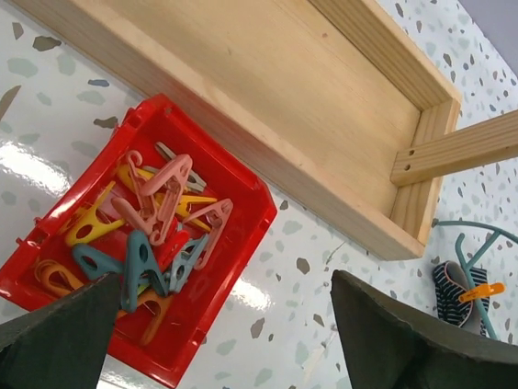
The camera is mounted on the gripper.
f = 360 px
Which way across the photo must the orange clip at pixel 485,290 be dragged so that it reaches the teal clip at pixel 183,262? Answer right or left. left
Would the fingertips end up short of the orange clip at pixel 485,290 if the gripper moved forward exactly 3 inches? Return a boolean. true
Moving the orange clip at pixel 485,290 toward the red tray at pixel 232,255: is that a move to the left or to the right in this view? left
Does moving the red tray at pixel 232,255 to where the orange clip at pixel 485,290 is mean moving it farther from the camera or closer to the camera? farther
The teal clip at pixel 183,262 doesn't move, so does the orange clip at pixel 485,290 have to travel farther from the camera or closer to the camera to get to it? closer
